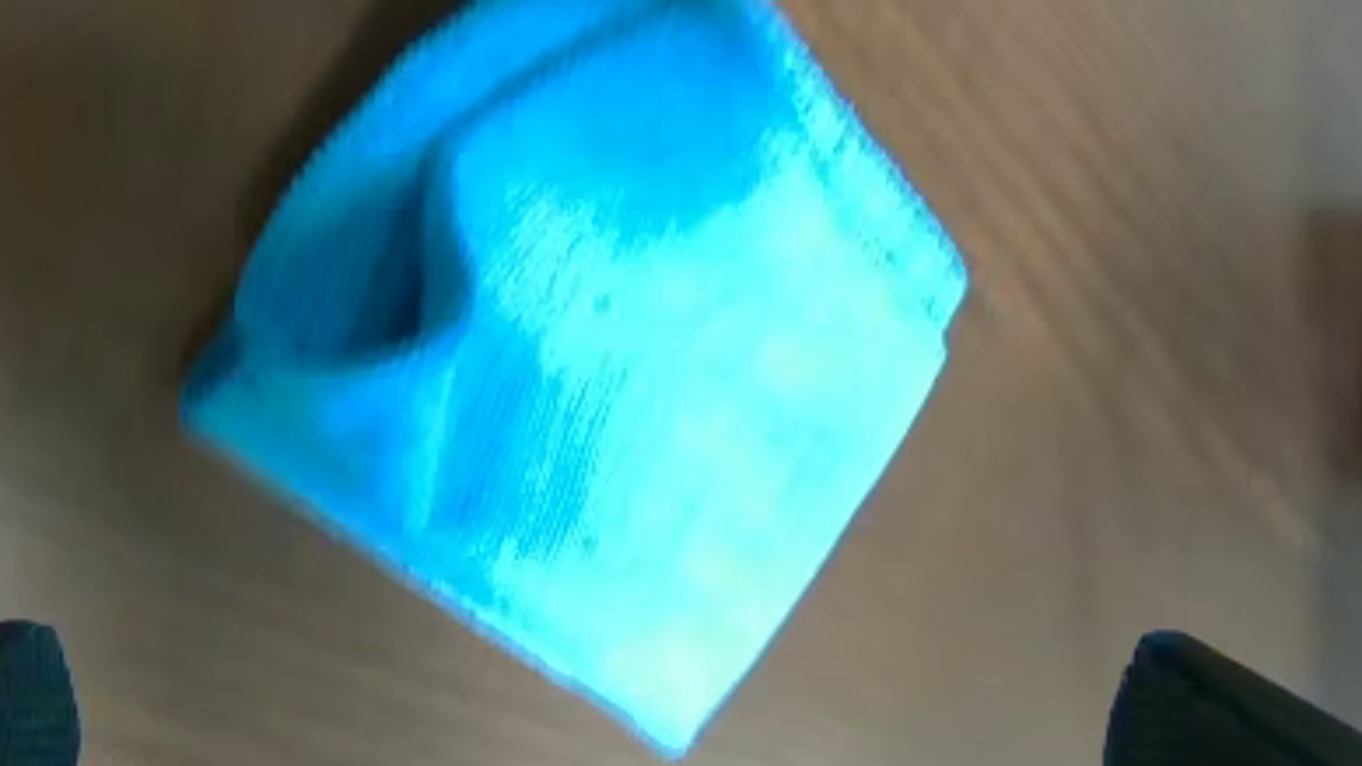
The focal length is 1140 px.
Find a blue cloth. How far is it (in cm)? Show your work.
Pixel: (575, 362)
Edge pixels: (412, 584), (793, 34)
Span in the image = √((793 - 412)² + (584 - 34)²) = 669 px
True span ≈ 12.1 cm
Depth = focal length × true span / span in the image = 1140 × 12.1 / 669 = 20.6 cm
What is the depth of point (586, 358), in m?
0.220
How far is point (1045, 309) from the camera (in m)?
0.354
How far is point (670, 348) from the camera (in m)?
0.233
